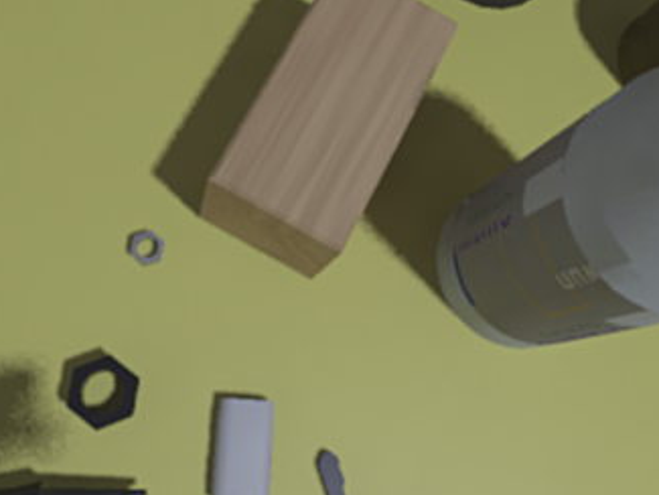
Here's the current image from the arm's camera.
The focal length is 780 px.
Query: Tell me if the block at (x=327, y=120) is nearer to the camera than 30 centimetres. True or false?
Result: true
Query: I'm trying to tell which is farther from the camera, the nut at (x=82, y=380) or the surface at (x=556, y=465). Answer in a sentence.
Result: Seen from the camera, of the nut at (x=82, y=380) and the surface at (x=556, y=465) the further one is the surface at (x=556, y=465).
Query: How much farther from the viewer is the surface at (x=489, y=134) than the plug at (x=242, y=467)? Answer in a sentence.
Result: The difference in camera distance, the surface at (x=489, y=134) minus the plug at (x=242, y=467), is 5.2 centimetres.
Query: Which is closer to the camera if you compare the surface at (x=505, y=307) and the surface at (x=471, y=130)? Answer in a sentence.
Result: In the depth comparison of the surface at (x=505, y=307) and the surface at (x=471, y=130), the closer one is the surface at (x=505, y=307).
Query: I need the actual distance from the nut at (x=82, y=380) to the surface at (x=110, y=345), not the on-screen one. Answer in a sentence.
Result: Going straight from the nut at (x=82, y=380) to the surface at (x=110, y=345) covers 1.7 centimetres.
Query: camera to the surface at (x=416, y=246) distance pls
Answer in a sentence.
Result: The image puts the surface at (x=416, y=246) at a depth of 26.7 centimetres.
